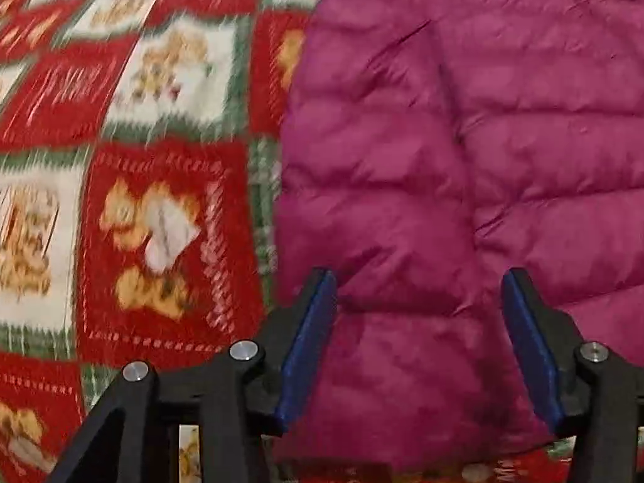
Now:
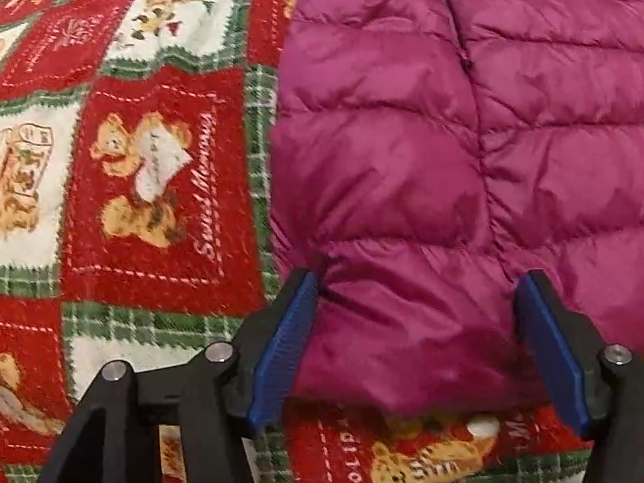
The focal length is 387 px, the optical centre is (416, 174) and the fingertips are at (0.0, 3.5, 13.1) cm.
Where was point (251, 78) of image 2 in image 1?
[254, 151]
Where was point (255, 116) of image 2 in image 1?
[260, 192]
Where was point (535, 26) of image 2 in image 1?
[525, 94]
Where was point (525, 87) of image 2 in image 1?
[514, 161]
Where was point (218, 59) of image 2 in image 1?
[220, 128]
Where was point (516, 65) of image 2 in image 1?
[506, 138]
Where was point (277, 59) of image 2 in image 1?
[279, 131]
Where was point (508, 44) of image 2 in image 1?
[498, 117]
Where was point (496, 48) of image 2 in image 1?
[487, 122]
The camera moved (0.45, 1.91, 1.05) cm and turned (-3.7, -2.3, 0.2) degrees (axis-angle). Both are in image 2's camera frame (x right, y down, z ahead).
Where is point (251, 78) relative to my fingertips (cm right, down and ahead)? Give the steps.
In image 1: (254, 151)
Lens distortion: too large to triangulate
Depth by eye ≈ 14.2 cm
Right of the camera ≈ -6.6 cm
Down from the camera ≈ -3.9 cm
From the fingertips = (right, down, depth) − fingertips = (-6.6, -3.9, 14.2) − (0.0, 3.5, 13.1) = (-6.6, -7.4, 1.1) cm
Would closing now pinch that exact spot? no
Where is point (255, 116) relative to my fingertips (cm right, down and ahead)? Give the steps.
In image 1: (260, 192)
Lens distortion: too large to triangulate
Depth by eye ≈ 13.6 cm
Right of the camera ≈ -6.1 cm
Down from the camera ≈ -2.2 cm
From the fingertips = (right, down, depth) − fingertips = (-6.1, -2.2, 13.6) − (0.0, 3.5, 13.1) = (-6.1, -5.7, 0.5) cm
Would closing now pinch that exact spot? no
